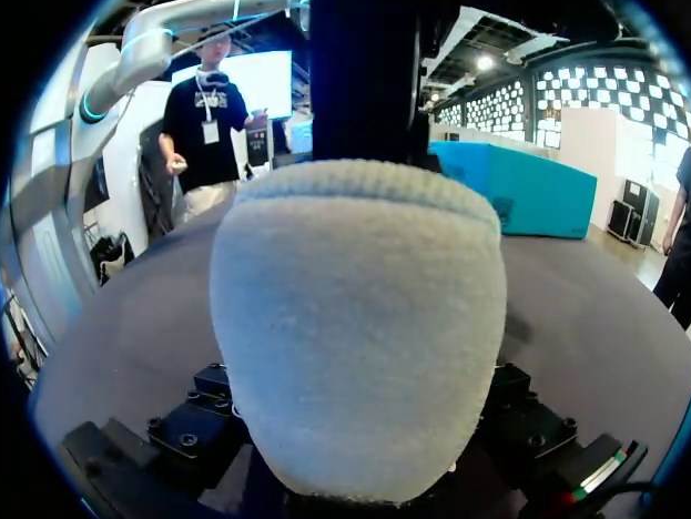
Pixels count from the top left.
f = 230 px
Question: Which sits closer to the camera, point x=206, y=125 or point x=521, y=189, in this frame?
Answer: point x=521, y=189

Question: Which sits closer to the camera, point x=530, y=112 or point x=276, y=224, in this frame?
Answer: point x=276, y=224

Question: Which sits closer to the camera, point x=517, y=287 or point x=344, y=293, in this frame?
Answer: point x=344, y=293

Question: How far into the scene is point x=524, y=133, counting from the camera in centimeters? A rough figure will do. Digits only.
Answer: 407

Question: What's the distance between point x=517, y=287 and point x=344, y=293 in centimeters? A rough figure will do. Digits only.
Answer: 24

